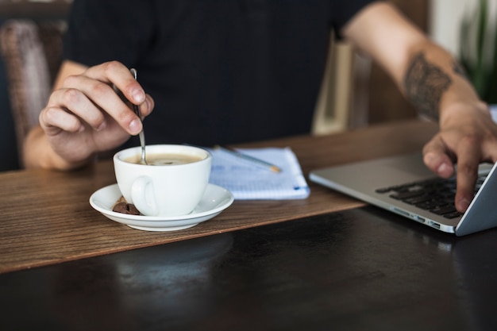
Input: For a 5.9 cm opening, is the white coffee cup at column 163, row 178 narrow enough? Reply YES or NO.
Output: NO
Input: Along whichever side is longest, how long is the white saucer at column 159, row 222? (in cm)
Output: around 14.1 cm
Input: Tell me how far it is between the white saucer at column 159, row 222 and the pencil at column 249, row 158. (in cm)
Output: around 30.2 cm
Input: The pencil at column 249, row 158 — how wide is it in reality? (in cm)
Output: around 0.7 cm
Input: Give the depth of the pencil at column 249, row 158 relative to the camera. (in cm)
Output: around 121.9 cm
